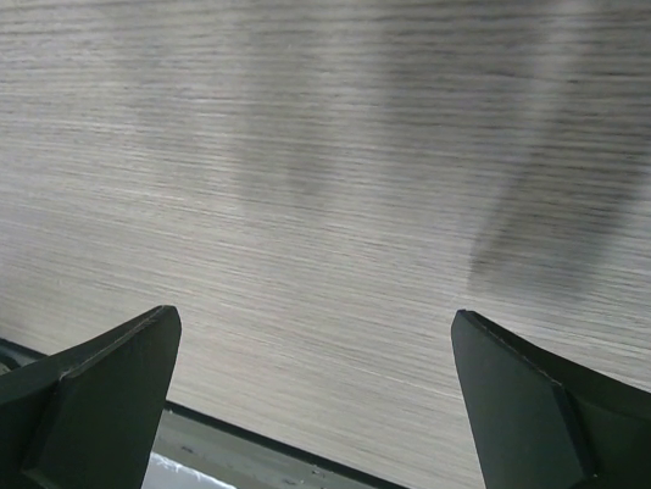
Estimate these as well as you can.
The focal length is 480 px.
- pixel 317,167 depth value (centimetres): 15.0
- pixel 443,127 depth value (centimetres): 12.4
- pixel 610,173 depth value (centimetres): 11.5
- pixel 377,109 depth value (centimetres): 12.8
